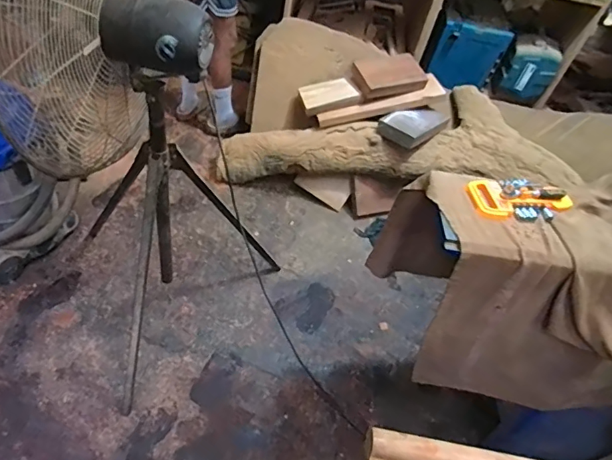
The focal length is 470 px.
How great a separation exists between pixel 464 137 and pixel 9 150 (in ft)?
6.278

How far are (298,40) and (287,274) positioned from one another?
3.701 ft

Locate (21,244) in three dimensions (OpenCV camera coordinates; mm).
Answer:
(-1073, 56, 1676)

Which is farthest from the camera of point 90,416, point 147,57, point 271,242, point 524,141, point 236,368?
point 524,141

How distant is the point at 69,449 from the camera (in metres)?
1.349

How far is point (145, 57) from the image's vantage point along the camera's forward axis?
1030 mm

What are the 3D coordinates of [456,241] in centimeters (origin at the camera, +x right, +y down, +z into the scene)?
(31.9, 2.8, 104.7)

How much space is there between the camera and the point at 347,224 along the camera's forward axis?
90.22 inches

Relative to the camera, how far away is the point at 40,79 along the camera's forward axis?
94.9 centimetres

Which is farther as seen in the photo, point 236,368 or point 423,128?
point 423,128

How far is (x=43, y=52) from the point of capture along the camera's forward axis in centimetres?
95.3

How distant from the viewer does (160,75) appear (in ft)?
3.690

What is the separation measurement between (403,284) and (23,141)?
158.6 centimetres

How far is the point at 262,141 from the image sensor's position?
7.365 ft

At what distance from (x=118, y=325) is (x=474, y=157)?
1.733 meters

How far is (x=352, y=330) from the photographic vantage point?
1873 millimetres

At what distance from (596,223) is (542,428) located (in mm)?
651

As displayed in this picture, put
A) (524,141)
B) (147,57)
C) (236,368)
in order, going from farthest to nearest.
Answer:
1. (524,141)
2. (236,368)
3. (147,57)

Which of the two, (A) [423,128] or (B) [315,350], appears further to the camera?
(A) [423,128]

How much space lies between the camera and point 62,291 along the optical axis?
5.668 feet

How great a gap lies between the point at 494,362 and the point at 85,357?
132.2 cm

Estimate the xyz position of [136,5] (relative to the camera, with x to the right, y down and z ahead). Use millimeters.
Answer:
(-352, -462, 976)

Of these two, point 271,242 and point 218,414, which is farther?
point 271,242
